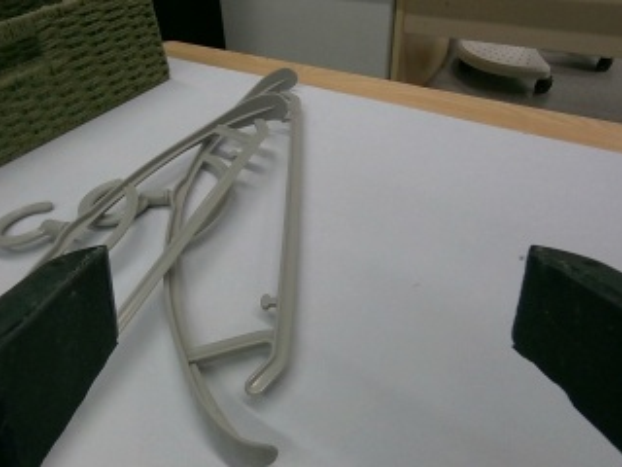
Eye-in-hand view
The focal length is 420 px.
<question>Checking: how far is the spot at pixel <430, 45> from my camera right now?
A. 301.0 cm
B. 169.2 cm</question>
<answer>B.</answer>
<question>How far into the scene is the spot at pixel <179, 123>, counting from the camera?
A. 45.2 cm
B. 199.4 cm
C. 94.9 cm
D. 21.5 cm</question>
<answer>A.</answer>
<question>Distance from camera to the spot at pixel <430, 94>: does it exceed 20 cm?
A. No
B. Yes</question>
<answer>B.</answer>
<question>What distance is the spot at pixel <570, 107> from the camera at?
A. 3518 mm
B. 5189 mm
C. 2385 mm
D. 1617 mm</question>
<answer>D.</answer>
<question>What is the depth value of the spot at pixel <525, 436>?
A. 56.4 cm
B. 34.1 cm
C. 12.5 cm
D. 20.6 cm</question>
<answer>D.</answer>
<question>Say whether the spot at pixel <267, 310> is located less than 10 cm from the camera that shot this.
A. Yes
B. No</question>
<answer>B.</answer>
